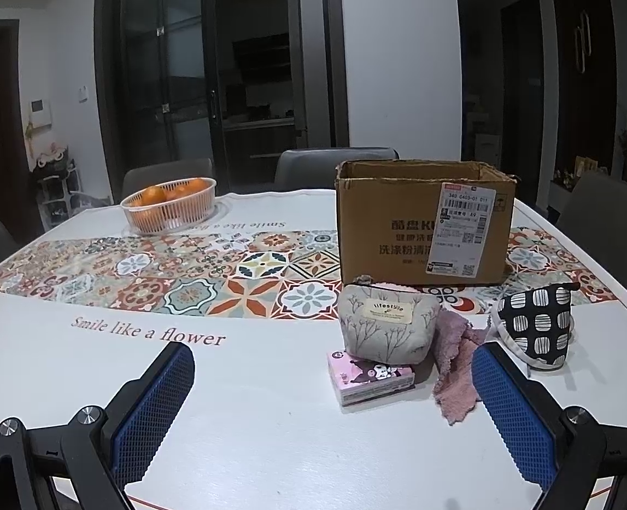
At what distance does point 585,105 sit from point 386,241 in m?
2.755

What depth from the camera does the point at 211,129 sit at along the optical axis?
5.806 ft

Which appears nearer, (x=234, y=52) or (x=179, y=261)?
(x=179, y=261)

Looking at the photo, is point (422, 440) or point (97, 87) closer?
point (422, 440)

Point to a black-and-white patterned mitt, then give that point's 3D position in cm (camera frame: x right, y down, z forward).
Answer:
(537, 323), at (21.6, 6.8, 27.0)

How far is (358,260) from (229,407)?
245 mm

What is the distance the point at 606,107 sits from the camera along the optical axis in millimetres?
1775

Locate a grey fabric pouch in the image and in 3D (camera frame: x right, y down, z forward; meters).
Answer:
(386, 326), at (0.065, 0.064, 0.289)

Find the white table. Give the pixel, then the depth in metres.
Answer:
[64,370], 0.324 metres

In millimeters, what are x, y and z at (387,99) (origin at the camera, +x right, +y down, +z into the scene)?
(354, -760, 1497)

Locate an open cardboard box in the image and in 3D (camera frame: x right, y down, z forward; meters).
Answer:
(425, 227), at (0.138, -0.033, 0.402)

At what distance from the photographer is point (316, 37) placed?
151.0 cm

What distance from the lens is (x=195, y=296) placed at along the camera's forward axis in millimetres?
473

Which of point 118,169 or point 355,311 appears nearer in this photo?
point 355,311

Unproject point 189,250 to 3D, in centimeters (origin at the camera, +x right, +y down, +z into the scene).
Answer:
(-23.9, -0.7, 62.1)

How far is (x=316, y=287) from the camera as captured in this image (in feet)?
1.545

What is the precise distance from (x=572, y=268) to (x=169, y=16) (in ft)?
7.210

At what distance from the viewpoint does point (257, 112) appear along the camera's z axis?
352.2 centimetres

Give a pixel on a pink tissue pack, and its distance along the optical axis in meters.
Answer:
(373, 378), 0.275 meters

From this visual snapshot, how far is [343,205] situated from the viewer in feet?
1.341

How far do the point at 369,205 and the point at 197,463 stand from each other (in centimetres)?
33.4

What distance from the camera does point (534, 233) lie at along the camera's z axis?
1.853 ft

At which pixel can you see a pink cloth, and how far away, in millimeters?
[455,359], 303 millimeters
